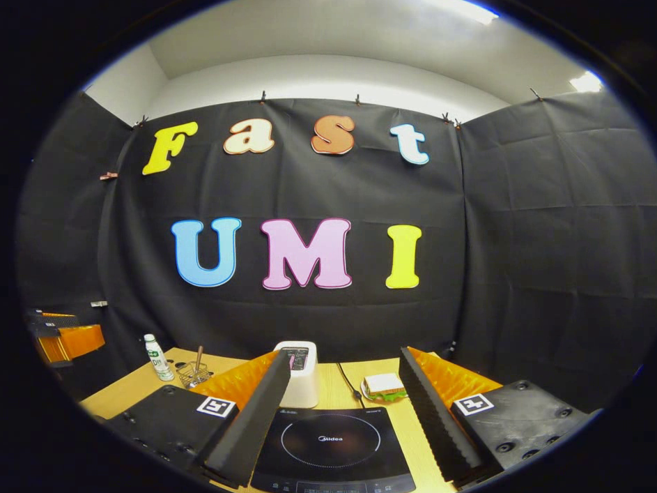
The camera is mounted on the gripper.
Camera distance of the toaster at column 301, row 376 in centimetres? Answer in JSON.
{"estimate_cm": 46.7}

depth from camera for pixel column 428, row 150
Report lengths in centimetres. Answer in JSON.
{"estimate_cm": 99.1}

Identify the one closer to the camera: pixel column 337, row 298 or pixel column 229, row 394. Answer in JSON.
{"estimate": "pixel column 229, row 394"}

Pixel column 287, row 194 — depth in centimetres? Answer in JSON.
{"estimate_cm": 89.1}

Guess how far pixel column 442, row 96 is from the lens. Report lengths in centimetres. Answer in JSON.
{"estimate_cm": 109.7}

